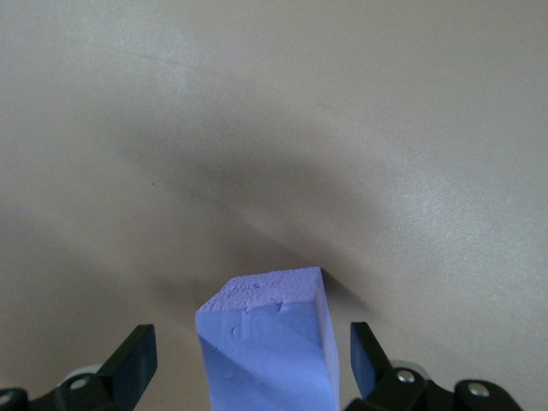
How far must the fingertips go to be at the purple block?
2.1 centimeters
